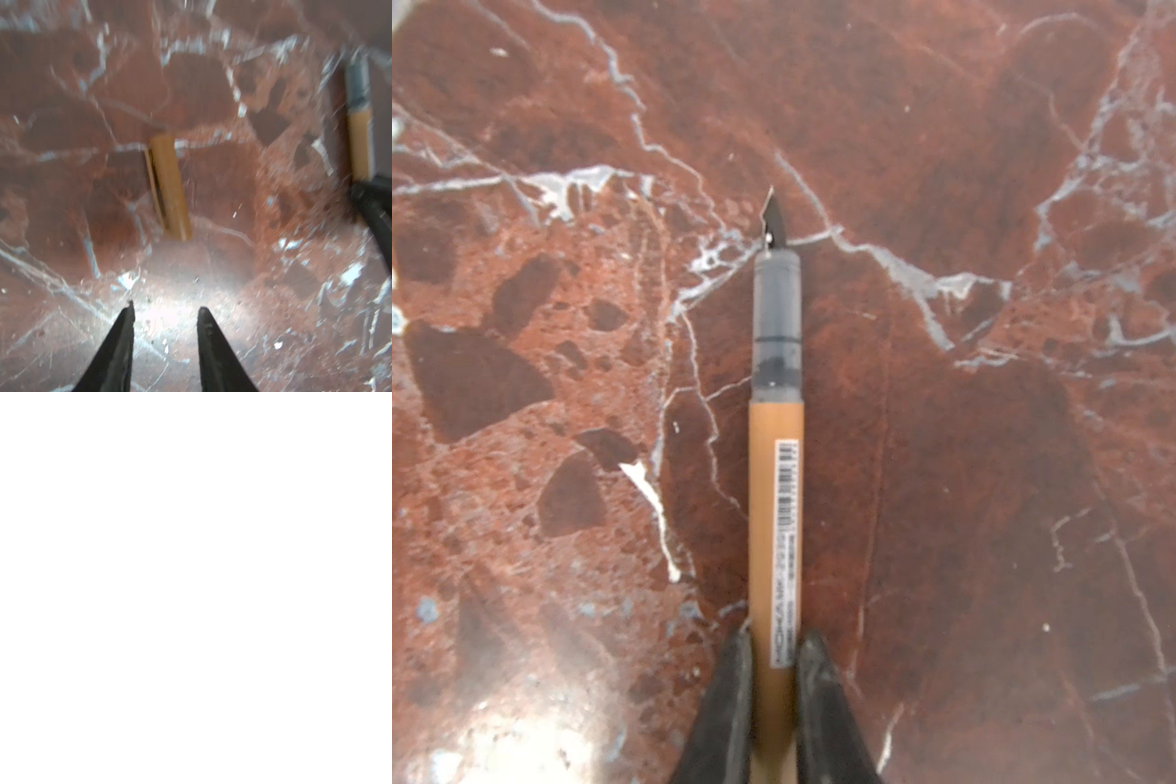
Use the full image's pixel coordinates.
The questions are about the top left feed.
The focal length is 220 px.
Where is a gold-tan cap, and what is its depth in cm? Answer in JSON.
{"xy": [170, 186], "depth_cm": 12.3}
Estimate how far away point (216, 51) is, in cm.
13.2
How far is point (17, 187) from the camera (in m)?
0.12
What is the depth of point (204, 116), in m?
0.13
